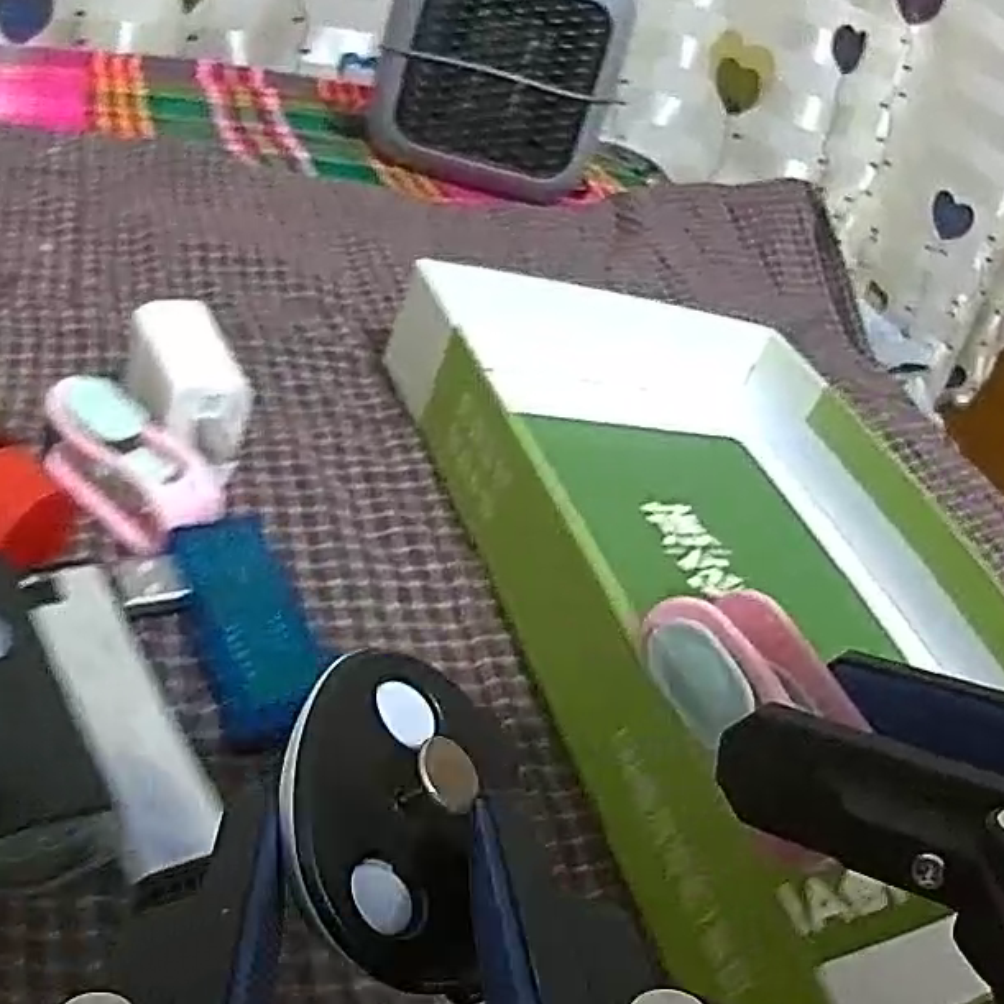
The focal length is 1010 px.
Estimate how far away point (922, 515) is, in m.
0.278
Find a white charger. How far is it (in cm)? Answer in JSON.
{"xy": [188, 373], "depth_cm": 23.2}
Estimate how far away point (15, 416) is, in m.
0.253
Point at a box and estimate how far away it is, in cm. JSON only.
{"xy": [582, 317], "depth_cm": 31.7}
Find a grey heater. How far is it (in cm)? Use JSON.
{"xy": [506, 78], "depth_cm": 44.7}
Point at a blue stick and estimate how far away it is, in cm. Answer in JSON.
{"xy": [245, 620], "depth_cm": 20.3}
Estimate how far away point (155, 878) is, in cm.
16.3
